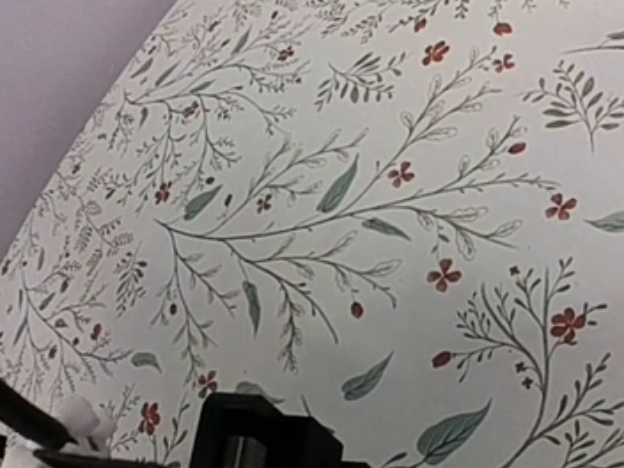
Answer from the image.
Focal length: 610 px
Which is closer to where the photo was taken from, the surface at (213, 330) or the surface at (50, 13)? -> The surface at (213, 330)
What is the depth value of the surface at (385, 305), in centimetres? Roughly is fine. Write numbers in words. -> Twenty-five centimetres
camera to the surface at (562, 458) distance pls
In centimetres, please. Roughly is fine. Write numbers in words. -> Eighteen centimetres
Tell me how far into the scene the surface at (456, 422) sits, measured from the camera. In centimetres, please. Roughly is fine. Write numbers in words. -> Twenty-one centimetres
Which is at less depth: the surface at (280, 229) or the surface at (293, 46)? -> The surface at (280, 229)
